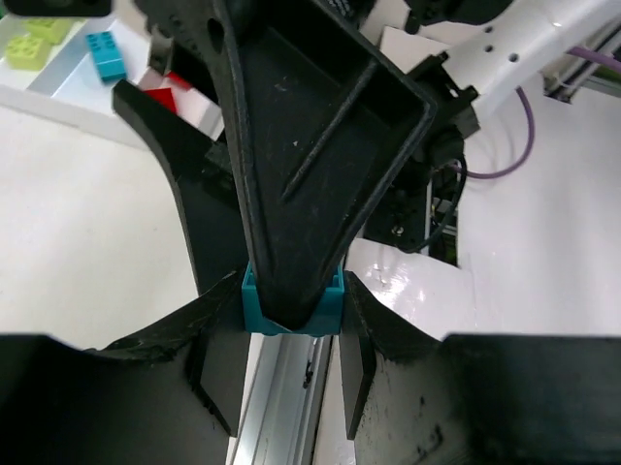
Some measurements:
**I want to know how far the point at <298, 183> is from the camera. Answer in mm.**
about 110mm

**Measure the straight-line distance from the point at <298, 183> to the point at <561, 88>. Answer in mm.**
about 690mm

**Is the point at <296, 123> more in the foreground than the point at <620, 108>?**
yes

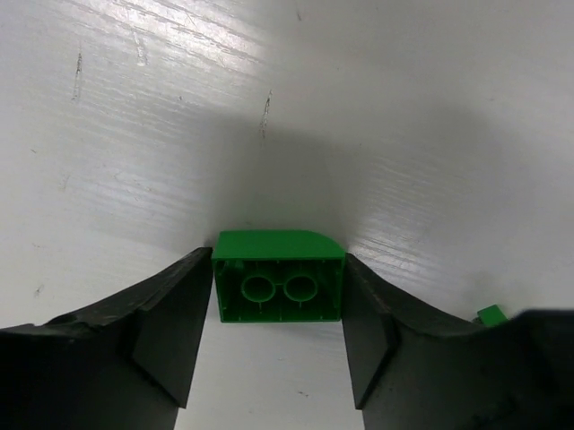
**I want to know how far the point at <223, 302> is from the camera. Answer in mm.**
about 137mm

**Measure the straight-line distance from the point at <360, 62> to the point at <367, 191>. Answer in mm.**
about 47mm

**Is the point at <405, 26> more in the foreground than the point at <378, 163>?**
yes

